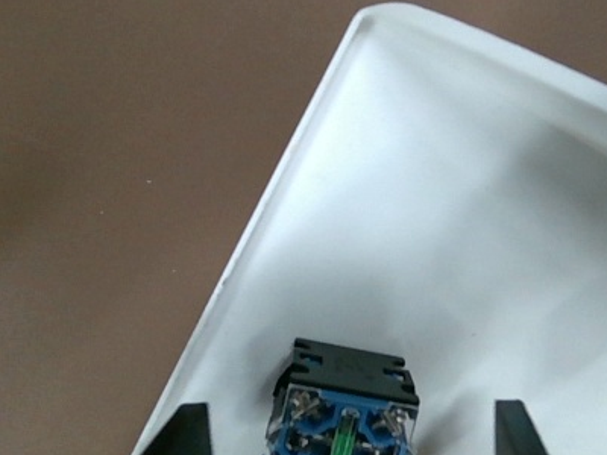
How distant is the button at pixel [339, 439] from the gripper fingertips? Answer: 0.010 meters
